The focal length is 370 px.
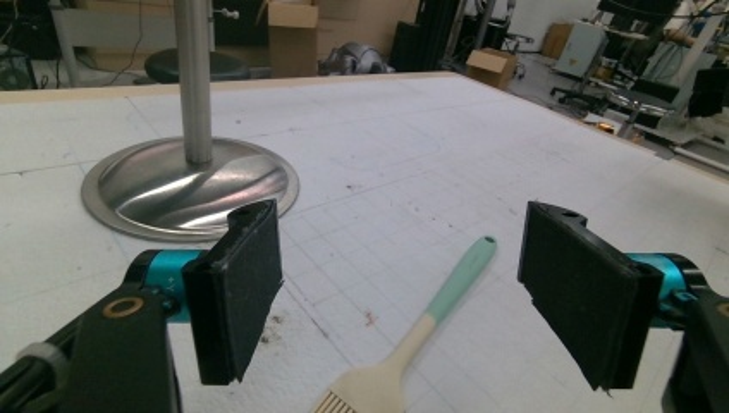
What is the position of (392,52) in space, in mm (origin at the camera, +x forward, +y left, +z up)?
(3323, -251, 1371)

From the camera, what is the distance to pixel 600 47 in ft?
11.299

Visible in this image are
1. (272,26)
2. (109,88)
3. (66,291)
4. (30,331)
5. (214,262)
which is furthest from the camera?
(272,26)

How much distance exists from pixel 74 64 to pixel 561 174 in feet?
6.476

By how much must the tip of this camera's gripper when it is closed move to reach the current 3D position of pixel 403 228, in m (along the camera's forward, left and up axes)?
(0.169, -0.019, -0.009)

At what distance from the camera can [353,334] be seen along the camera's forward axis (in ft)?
0.641

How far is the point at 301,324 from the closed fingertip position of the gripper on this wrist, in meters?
0.107

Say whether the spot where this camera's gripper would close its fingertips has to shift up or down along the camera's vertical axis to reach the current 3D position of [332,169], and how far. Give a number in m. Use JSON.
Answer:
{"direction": "up", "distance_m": 0.041}

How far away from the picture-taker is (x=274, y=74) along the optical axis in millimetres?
2363

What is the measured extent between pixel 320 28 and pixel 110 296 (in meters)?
3.083

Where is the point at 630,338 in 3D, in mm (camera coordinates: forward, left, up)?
(69, -49, -25)

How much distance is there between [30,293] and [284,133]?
0.248 metres

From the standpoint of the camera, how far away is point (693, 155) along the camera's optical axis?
2.717 m

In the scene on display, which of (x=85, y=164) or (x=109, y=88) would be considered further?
(x=109, y=88)

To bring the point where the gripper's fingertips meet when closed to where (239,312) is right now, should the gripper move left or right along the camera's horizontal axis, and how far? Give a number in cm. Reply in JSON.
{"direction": "left", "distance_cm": 3.5}

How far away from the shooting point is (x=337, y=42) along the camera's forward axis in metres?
2.980

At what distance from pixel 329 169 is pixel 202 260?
270 mm

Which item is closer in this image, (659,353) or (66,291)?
(66,291)

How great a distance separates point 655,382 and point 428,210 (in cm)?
17.7

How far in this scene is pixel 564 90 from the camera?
3469 millimetres

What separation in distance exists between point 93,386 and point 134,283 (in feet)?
0.107

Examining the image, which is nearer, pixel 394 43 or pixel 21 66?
pixel 21 66

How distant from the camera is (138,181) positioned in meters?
0.257

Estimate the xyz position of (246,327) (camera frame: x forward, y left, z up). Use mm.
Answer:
(79, 25, -26)

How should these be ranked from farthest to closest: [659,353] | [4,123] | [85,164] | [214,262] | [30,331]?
[4,123] → [85,164] → [659,353] → [30,331] → [214,262]

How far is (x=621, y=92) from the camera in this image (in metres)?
1.973

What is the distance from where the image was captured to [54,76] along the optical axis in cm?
177.8
